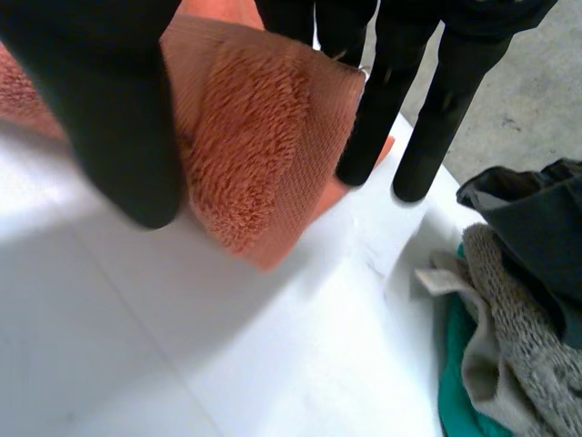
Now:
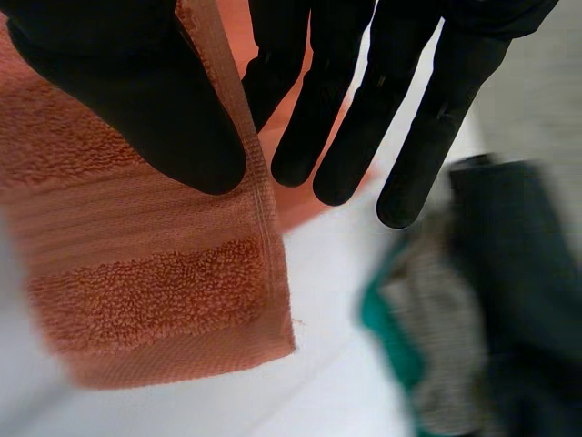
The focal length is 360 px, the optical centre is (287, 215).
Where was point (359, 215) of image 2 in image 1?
[386, 303]
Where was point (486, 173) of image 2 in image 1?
[571, 190]
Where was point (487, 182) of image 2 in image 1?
[578, 202]
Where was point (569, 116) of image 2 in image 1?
[520, 106]
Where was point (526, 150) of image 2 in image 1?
[493, 154]
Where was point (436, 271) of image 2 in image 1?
[554, 356]
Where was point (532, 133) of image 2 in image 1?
[492, 135]
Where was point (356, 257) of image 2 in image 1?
[410, 366]
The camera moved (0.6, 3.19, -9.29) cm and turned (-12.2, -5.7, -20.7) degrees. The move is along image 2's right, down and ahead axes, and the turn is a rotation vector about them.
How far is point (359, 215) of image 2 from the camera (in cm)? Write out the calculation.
Match in image 1: (386, 303)
Lens distortion: small
With the camera's turn undone = (386, 303) rotated by (12.2, 5.7, 20.7) degrees = (396, 263)
Shift in y = 263 - 215 = 48 px
Pixels from centre = 263 - 215 = 48 px
Depth = (focal length * move down - pixels from centre * move ahead) / shift = (360 * 3.19 - 48 * (-9.29)) / 48 = (1148.4 - (-445.92)) / 48 = 1594.32 / 48 = 33.2 cm
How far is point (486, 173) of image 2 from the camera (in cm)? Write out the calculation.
Match in image 1: (571, 190)
Lens distortion: small
With the camera's turn undone = (571, 190) rotated by (12.2, 5.7, 20.7) degrees = (640, 228)
Shift in x = 640 - 486 = 154 px
Pixels from centre = 640 - 287 = 353 px
Depth = (focal length * move right - pixels from centre * move ahead) / shift = (360 * 0.6 - 353 * (-9.29)) / 154 = (216 - (-3279.37)) / 154 = 3495.37 / 154 = 22.7 cm
